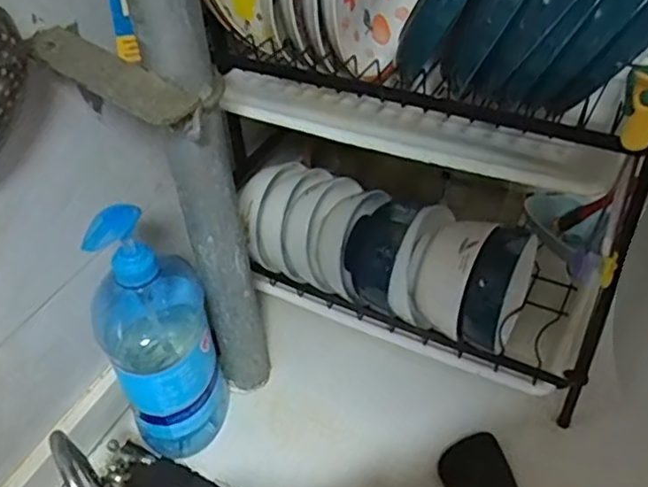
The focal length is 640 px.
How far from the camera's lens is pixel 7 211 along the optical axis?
1.680ft

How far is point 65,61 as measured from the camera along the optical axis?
44.2cm

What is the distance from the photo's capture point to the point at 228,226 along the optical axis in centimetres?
54.6

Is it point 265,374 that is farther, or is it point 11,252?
point 265,374

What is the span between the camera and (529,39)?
1.557 feet

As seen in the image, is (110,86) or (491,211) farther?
(491,211)

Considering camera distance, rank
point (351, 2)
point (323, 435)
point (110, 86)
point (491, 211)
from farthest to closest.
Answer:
point (491, 211), point (323, 435), point (351, 2), point (110, 86)

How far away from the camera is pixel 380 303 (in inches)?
26.08

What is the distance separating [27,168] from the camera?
519 mm

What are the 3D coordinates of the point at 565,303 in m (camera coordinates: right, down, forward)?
(0.260, 0.064, 0.694)

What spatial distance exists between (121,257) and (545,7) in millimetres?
377

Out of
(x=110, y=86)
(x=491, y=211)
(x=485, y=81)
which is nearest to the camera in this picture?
(x=110, y=86)

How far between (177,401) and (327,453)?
163mm

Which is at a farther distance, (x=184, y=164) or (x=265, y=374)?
(x=265, y=374)

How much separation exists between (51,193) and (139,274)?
107 mm

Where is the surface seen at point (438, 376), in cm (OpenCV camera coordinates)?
(12.0, 13.9, 67.4)

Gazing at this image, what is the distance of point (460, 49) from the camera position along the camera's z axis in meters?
0.50

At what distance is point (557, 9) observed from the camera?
1.475 ft

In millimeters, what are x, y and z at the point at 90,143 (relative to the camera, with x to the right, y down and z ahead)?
(-205, -88, 561)

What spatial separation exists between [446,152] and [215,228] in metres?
0.20

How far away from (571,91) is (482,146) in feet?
0.27

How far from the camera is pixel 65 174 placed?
21.76 inches

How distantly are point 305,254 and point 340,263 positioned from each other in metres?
0.04
